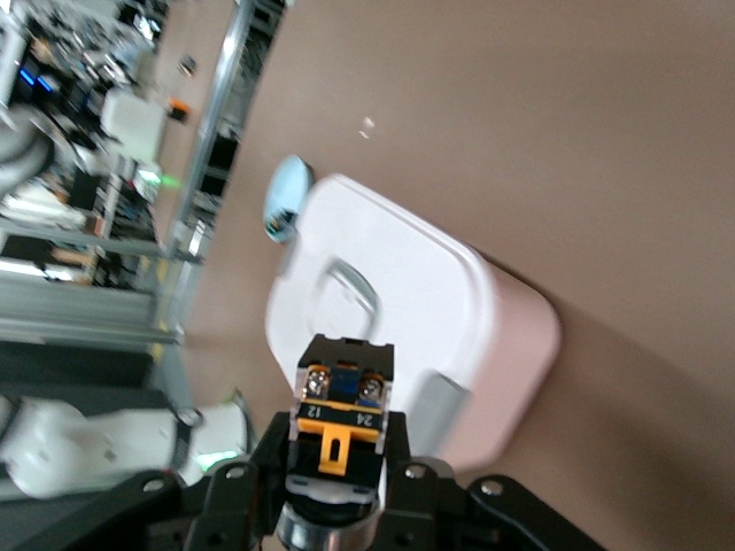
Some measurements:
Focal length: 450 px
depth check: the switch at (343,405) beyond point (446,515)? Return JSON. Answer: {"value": true}
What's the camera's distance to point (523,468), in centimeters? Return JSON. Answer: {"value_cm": 42.7}
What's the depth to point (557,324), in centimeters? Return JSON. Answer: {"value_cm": 42.1}
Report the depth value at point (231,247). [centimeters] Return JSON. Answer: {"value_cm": 128.0}
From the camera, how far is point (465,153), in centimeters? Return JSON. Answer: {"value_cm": 57.2}
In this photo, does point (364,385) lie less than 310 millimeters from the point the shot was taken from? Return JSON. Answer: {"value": true}
